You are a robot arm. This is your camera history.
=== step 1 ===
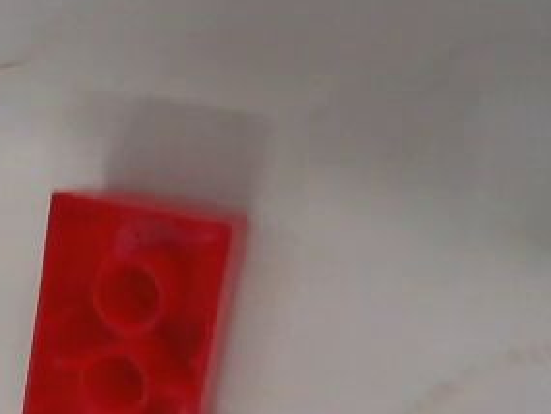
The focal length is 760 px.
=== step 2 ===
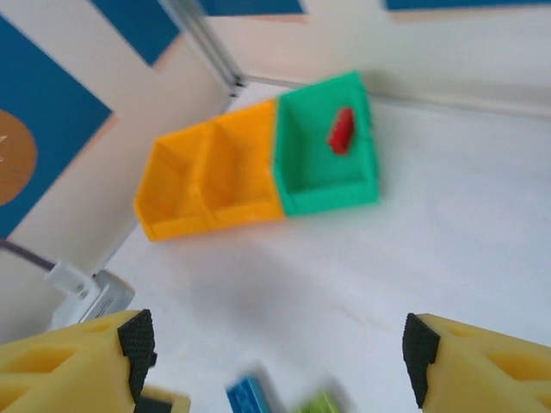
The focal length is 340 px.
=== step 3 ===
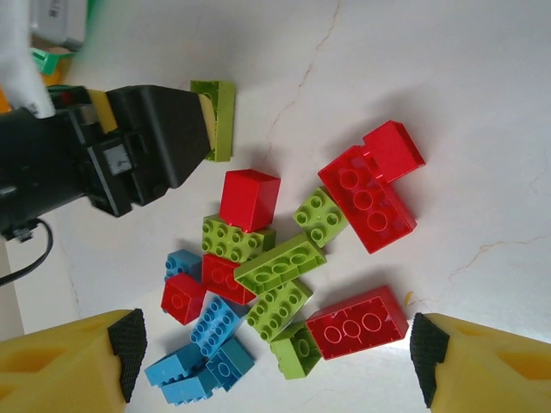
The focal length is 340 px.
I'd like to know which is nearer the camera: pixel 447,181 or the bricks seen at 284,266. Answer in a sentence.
Between the bricks seen at 284,266 and pixel 447,181, the nearer to the camera turns out to be pixel 447,181.

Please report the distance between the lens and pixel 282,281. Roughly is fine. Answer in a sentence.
The estimated depth of pixel 282,281 from the camera is 0.26 m.

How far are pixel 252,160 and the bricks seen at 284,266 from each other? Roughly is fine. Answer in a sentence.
Taking depth into account, pixel 252,160 and the bricks seen at 284,266 are 0.09 m apart.

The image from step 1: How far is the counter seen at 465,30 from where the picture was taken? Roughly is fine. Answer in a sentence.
Relative to the camera, the counter seen at 465,30 sits at a depth of 0.14 m.

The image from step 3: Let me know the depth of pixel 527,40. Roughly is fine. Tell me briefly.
Measured from the camera, pixel 527,40 is 0.18 m away.

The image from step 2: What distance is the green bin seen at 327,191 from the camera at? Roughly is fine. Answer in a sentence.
The scene depth at the green bin seen at 327,191 is 0.41 m.

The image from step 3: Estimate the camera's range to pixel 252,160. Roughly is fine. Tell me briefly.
The camera is separated from pixel 252,160 by 0.28 m.

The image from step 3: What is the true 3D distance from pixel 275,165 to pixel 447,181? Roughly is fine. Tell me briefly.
Pixel 275,165 and pixel 447,181 are 0.12 m apart.

